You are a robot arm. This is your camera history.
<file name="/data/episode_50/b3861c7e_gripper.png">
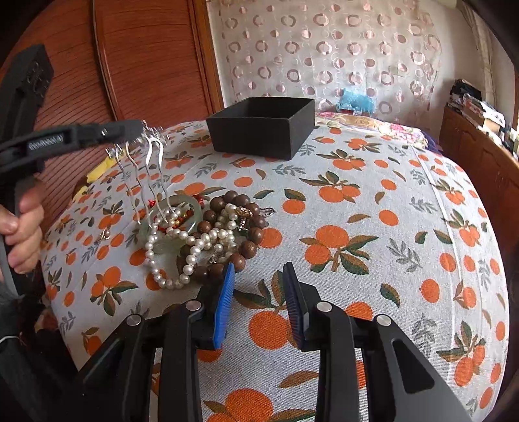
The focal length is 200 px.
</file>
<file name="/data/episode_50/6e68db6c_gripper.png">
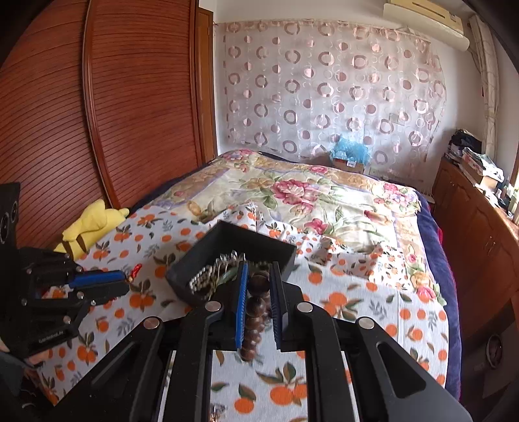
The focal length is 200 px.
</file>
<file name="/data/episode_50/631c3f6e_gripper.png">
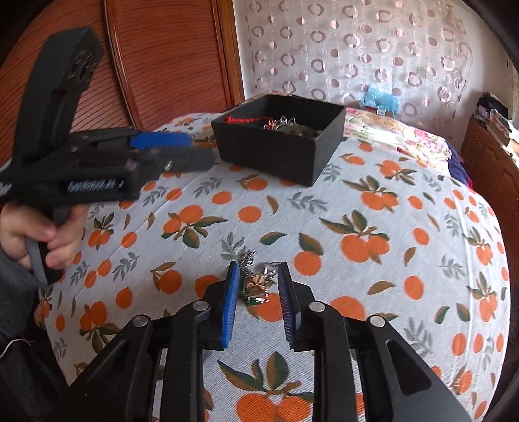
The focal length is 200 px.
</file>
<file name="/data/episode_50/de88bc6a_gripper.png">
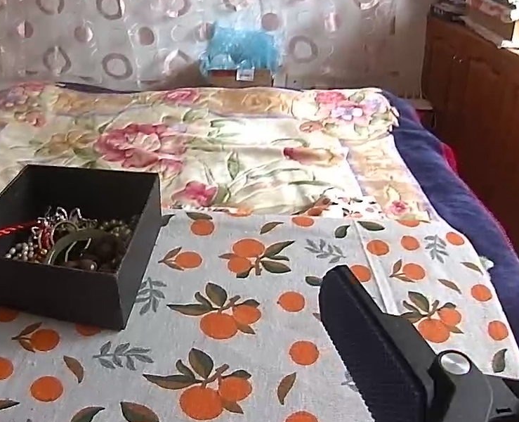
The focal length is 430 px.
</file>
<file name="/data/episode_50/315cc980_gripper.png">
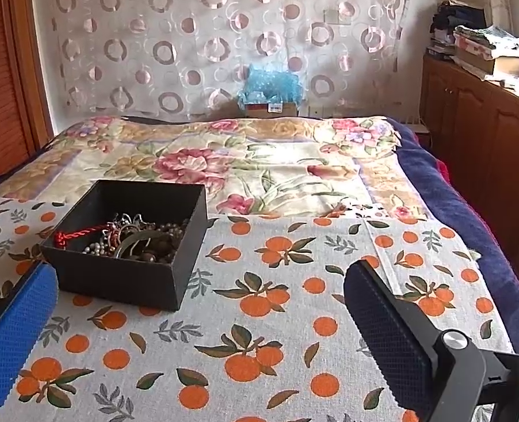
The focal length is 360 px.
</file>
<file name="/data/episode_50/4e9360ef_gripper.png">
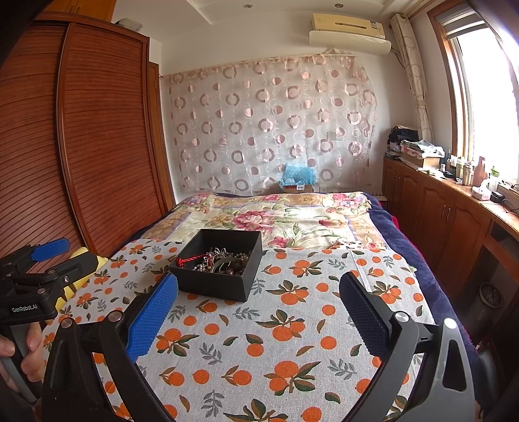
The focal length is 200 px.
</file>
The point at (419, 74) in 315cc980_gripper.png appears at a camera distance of 1.959 meters.
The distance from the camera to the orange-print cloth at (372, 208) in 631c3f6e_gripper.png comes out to 0.175 meters.
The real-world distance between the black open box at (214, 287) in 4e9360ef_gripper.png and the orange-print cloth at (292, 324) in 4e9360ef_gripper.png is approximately 0.128 meters.
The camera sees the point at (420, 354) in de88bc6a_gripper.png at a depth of 0.082 meters.
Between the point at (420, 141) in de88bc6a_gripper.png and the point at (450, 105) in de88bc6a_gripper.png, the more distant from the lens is the point at (450, 105) in de88bc6a_gripper.png.
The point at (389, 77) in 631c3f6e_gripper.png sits 1.181 meters from the camera.
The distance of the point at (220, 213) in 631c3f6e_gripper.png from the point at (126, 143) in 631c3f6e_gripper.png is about 0.115 meters.
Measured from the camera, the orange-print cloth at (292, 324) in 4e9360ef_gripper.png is 0.245 meters away.
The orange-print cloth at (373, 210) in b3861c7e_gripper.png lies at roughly 0.170 meters from the camera.
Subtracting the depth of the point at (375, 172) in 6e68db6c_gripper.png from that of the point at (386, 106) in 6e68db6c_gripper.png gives -0.355 meters.
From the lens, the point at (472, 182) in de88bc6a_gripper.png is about 1.714 meters away.
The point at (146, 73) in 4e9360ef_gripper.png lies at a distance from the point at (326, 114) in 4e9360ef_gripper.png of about 1.678 meters.
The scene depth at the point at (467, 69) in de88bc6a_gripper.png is 1.696 meters.
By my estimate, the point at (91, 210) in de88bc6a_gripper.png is 0.370 meters from the camera.
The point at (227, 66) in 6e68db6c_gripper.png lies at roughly 1.672 meters from the camera.
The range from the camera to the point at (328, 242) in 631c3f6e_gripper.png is 0.156 meters.
